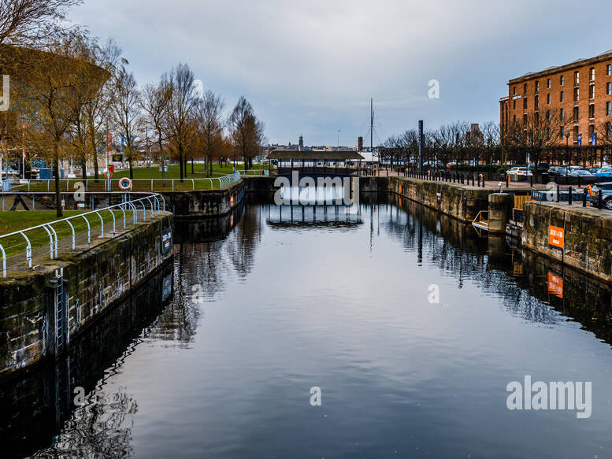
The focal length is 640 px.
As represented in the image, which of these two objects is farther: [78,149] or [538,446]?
[78,149]

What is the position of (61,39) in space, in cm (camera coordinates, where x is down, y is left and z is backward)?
(-821, 1059, -2777)

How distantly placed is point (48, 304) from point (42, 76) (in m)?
15.3

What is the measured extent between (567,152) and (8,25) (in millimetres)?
64466

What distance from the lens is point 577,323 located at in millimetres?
20001

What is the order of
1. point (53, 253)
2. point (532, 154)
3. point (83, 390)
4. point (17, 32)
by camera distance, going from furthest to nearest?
point (532, 154) → point (17, 32) → point (53, 253) → point (83, 390)

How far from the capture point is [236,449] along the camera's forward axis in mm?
10906

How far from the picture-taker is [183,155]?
6358 cm

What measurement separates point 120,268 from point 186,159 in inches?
2040

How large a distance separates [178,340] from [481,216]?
1350 inches

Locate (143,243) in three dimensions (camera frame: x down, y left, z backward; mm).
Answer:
(600, 6861, -27104)

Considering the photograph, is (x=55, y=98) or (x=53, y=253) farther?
(x=55, y=98)

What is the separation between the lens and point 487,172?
259 feet

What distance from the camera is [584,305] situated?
22.5m

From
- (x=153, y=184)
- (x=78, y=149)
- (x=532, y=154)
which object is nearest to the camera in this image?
(x=78, y=149)

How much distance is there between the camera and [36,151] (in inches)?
1254

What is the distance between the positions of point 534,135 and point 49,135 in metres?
59.9

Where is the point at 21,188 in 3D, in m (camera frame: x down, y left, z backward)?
(-3.08, 21.35, -48.27)

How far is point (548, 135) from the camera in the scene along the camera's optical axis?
7589 centimetres

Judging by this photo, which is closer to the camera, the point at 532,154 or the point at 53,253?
the point at 53,253

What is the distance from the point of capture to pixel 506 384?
14233mm

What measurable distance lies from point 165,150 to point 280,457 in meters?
68.8

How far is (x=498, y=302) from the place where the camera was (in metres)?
23.0
